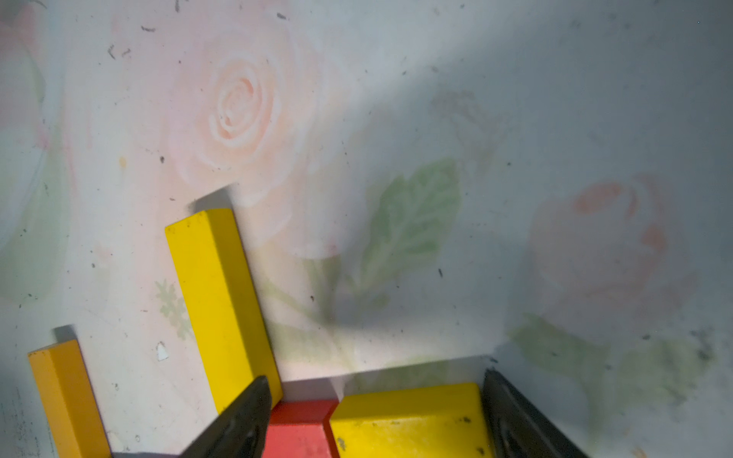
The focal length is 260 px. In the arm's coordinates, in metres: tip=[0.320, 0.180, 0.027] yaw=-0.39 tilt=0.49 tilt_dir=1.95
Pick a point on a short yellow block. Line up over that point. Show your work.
Short yellow block: pixel (404, 416)
Spot straight below the gripper: (381, 359)
Offset right in the image ≈ 0.013 m
Offset up in the image ≈ -0.010 m
Image right, in the arm's axes = (cos(yaw), sin(yaw)) = (cos(-0.39), sin(-0.39)) = (0.925, -0.380)
Image up, in the arm's axes = (-sin(yaw), cos(yaw)) = (0.380, 0.925)
Move = offset right × image right + offset up × image up = 0.013 × (0.925, -0.380) + (-0.010) × (0.380, 0.925) = (0.008, -0.014) m
Target = tip + move = (0.320, 0.180) + (0.008, -0.014) = (0.328, 0.166) m
Distance to move = √(0.008² + (-0.014)²) = 0.016 m
Lined up already (within 0.02 m)? 0.016 < 0.02, so yes
